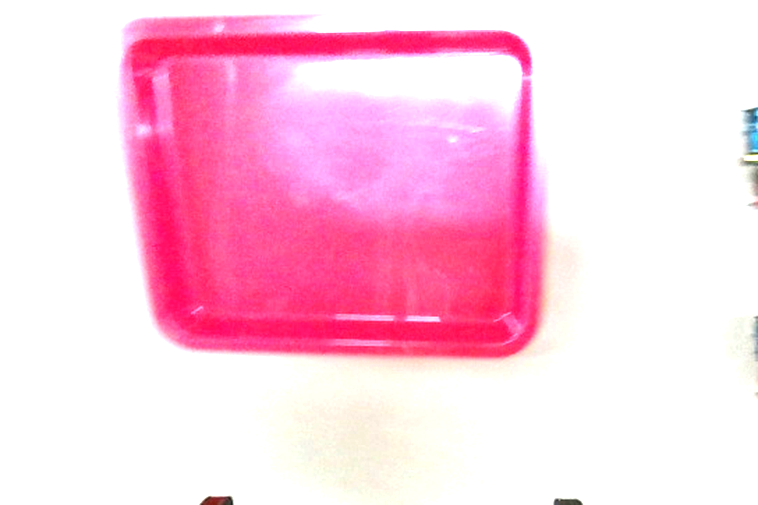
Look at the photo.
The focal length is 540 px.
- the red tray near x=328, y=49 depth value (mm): 412
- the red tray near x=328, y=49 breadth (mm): 336
